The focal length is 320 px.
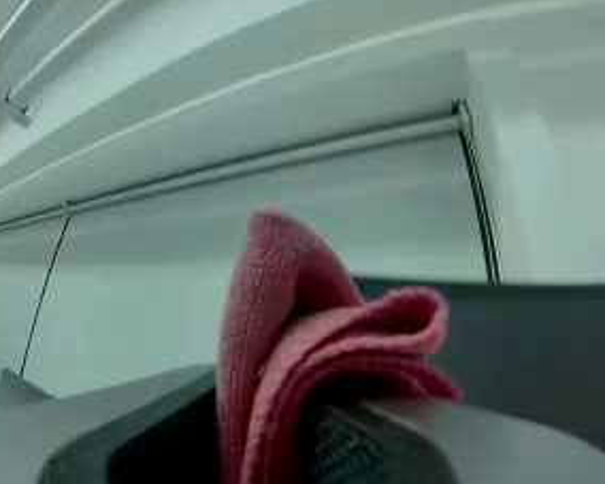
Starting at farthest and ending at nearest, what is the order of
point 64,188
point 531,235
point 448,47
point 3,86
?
point 64,188, point 3,86, point 448,47, point 531,235

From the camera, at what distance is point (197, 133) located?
905mm

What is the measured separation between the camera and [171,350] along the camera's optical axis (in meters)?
0.879

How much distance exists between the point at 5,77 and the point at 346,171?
1.427 m

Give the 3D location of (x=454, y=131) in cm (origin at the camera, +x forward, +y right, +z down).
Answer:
(76.9, 39.5, -27.3)

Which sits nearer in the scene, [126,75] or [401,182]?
[401,182]

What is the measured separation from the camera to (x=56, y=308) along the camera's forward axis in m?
1.187

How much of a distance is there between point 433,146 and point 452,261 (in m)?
0.301

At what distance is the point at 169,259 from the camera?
39.76 inches

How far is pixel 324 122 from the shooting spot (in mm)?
845

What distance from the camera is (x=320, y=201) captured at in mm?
860

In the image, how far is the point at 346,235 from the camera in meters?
0.799

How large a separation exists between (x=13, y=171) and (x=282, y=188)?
1765 millimetres

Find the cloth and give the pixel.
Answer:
[290,397]

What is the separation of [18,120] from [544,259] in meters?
1.833

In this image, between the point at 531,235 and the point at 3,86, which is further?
the point at 3,86

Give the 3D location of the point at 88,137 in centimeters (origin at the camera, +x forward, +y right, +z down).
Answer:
(119.5, -95.6, -46.1)

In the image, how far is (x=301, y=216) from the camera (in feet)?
2.850
